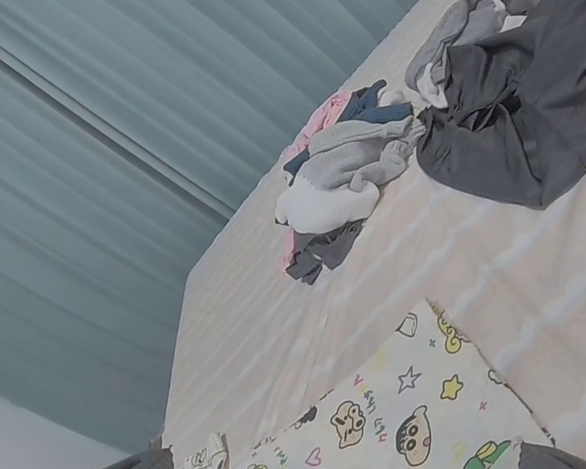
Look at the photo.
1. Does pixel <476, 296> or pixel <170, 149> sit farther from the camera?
Pixel <170, 149> is deeper.
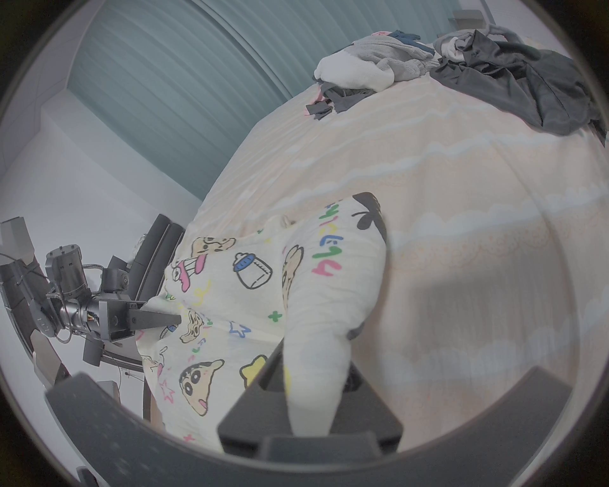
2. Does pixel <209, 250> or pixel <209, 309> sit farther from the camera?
Pixel <209, 250> is deeper.
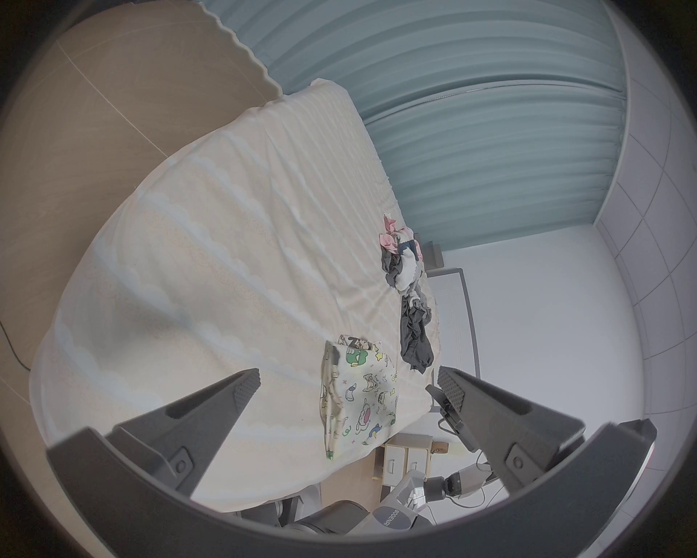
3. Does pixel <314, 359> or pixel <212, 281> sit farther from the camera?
Pixel <314, 359> is deeper.
